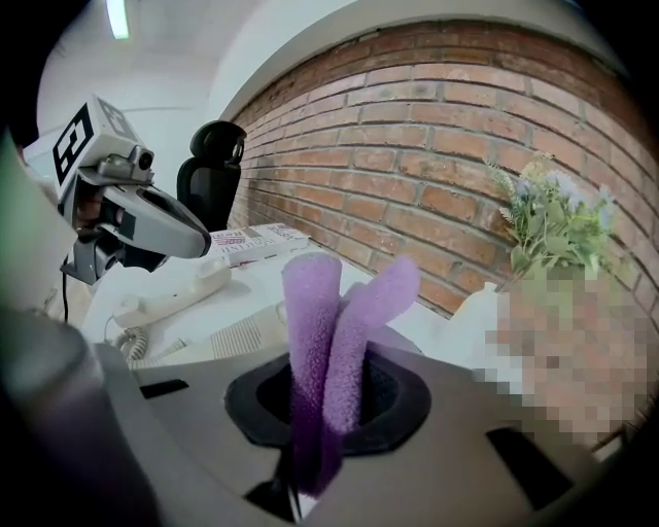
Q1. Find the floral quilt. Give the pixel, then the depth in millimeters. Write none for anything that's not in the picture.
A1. none

Q2. Find a red brick wall and give the pixel. Write none for anything that's not in the picture.
A2. [412, 154]

